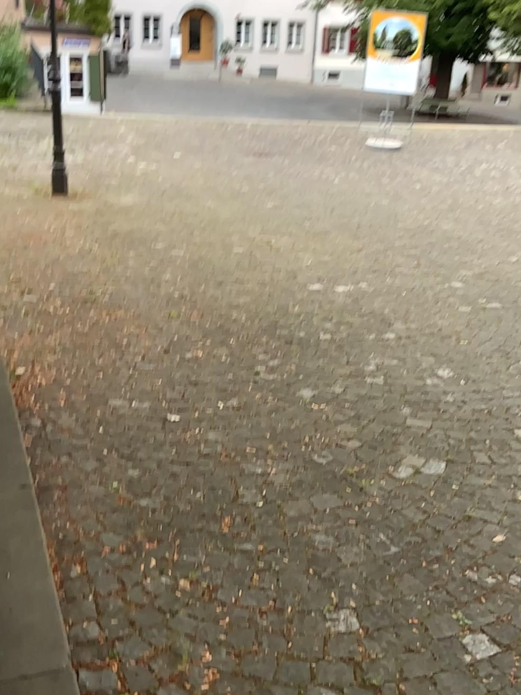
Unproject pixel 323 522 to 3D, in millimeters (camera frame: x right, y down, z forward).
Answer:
(228, 630, 3092)

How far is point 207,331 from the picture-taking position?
4.99 metres

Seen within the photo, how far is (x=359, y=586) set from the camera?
2.75 m

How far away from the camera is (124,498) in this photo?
3199mm

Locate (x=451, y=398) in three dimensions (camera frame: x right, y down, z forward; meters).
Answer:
(0.94, 0.25, 4.20)

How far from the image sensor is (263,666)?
240 cm

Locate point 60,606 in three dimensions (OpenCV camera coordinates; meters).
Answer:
(-0.59, 0.76, 2.54)

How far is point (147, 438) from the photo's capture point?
367 cm

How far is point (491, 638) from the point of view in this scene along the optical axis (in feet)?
8.28

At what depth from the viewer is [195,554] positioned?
9.46 feet

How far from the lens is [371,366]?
456 centimetres

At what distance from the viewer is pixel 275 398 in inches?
161
